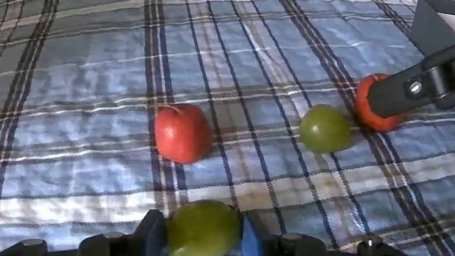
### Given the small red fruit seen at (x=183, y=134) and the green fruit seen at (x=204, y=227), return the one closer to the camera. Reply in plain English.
In this photo, of the small red fruit seen at (x=183, y=134) and the green fruit seen at (x=204, y=227), the one closer to the camera is the green fruit.

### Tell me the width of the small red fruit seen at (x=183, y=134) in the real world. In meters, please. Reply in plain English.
In reality, the small red fruit seen at (x=183, y=134) is 0.029m wide.

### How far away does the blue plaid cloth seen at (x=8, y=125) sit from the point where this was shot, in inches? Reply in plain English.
Measured from the camera, the blue plaid cloth seen at (x=8, y=125) is 8.7in away.

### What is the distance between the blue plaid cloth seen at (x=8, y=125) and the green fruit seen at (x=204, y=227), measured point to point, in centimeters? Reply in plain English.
The Euclidean distance from the blue plaid cloth seen at (x=8, y=125) to the green fruit seen at (x=204, y=227) measures 15.7cm.

